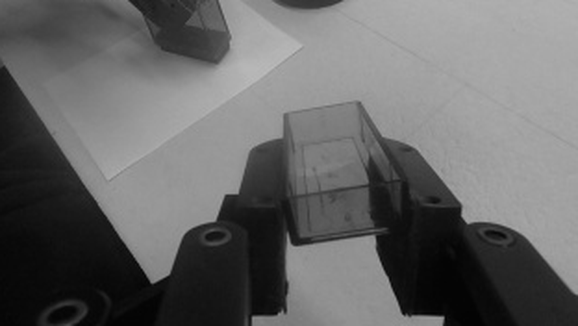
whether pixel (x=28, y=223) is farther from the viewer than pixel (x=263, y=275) Yes
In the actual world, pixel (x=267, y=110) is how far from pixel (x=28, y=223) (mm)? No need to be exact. ~136 millimetres
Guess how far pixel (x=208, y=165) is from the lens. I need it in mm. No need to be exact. Roughly 223 millimetres from the viewpoint.
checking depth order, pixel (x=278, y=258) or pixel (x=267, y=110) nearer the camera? Pixel (x=278, y=258) is closer.
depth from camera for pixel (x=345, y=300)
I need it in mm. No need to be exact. The camera is 178 millimetres from pixel (x=345, y=300).
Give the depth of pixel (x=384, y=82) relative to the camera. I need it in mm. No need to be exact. I'd say 243 millimetres.
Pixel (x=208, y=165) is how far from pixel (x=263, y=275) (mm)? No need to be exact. Straight line: 150 millimetres.
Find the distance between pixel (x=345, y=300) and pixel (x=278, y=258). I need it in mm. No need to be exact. About 110 millimetres.
